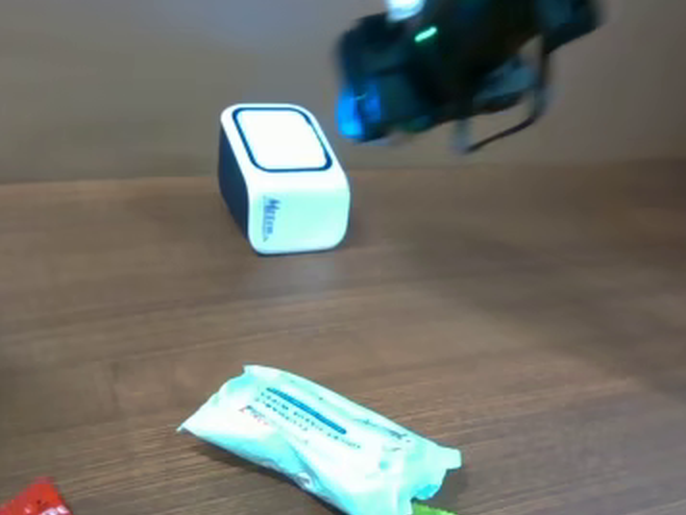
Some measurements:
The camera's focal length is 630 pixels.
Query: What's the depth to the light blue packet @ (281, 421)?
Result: It's roughly 32.2cm from the lens.
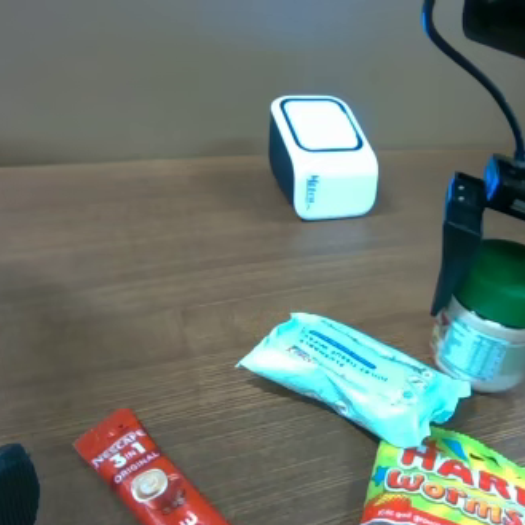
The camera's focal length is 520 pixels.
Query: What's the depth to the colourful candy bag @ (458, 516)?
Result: It's roughly 24.2cm from the lens.
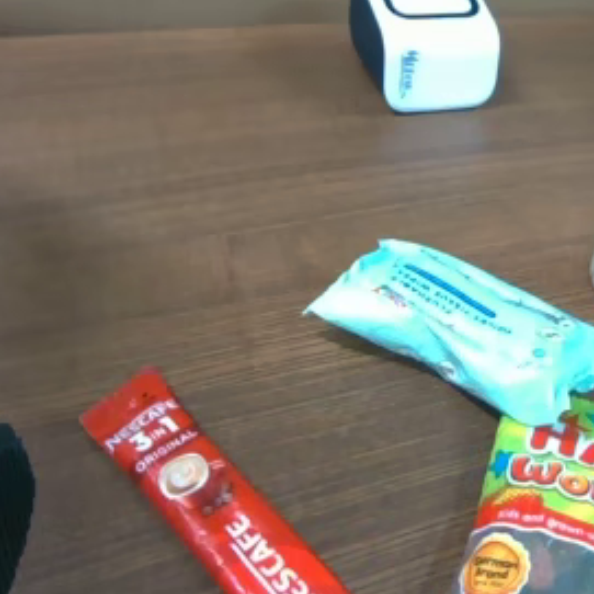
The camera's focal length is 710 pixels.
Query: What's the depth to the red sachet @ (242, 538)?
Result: It's roughly 24.2cm from the lens.
